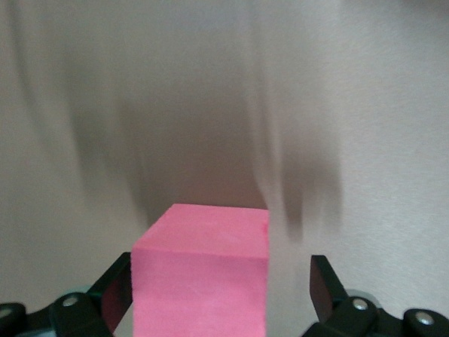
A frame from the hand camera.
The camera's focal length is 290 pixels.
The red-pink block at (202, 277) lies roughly 4cm from the fingertips.
